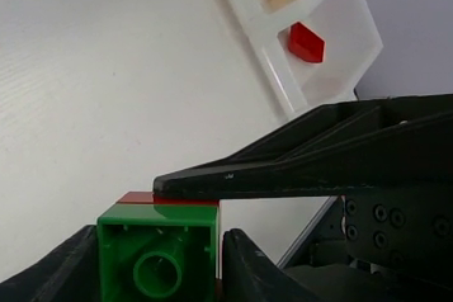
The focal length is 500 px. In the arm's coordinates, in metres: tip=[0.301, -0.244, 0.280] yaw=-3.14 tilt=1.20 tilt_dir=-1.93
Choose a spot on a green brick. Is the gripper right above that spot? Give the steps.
Green brick: pixel (156, 249)
Where the gripper would land: (160, 237)
Gap right in the picture ≈ -0.013 m
Gap up in the picture ≈ -0.004 m
Picture right, in the arm's axes = (cos(yaw), sin(yaw)) = (cos(-3.14), sin(-3.14)) = (-1.000, -0.002)
Picture up, in the arm's axes = (-sin(yaw), cos(yaw)) = (0.002, -1.000)
Move = gap right * picture right + gap up * picture up = -0.013 * (-1.000, -0.002) + (-0.004) * (0.002, -1.000) = (0.013, 0.004) m
New position = tip + move = (0.301, -0.244) + (0.013, 0.004) = (0.314, -0.240) m
Distance to move = sqrt(0.013^2 + 0.004^2) = 0.014 m
Lined up (within 0.02 m)? 0.014 < 0.02, so yes
